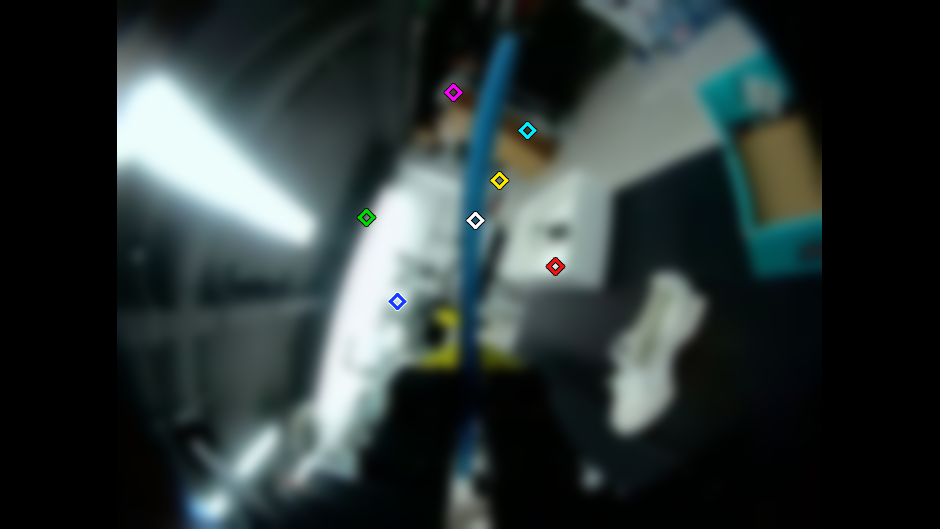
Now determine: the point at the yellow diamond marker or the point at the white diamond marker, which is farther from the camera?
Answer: The point at the yellow diamond marker.
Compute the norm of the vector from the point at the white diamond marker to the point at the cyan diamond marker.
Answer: 3.60 m.
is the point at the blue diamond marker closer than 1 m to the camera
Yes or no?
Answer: Yes.
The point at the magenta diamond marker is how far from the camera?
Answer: 2.70 m.
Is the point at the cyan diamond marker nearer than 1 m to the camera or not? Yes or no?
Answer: No.
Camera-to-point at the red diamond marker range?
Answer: 0.78 m.
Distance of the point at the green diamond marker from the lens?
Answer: 4.63 m.
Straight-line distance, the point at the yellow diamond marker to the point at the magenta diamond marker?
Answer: 2.64 m.
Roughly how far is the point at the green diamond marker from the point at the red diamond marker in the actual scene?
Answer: 4.71 m.
